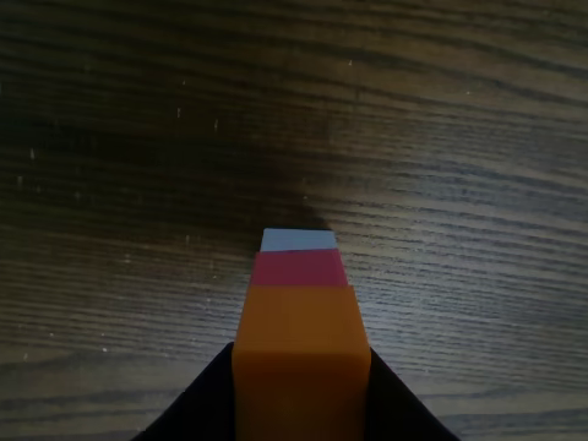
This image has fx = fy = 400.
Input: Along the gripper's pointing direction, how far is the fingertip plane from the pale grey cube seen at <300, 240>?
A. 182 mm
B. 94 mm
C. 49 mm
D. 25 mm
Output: C
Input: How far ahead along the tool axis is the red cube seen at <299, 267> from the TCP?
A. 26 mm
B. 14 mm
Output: A
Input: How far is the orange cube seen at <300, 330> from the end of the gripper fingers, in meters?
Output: 0.018 m
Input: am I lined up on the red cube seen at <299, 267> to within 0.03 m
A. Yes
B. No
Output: A
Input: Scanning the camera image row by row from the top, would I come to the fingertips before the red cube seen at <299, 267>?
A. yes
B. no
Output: B
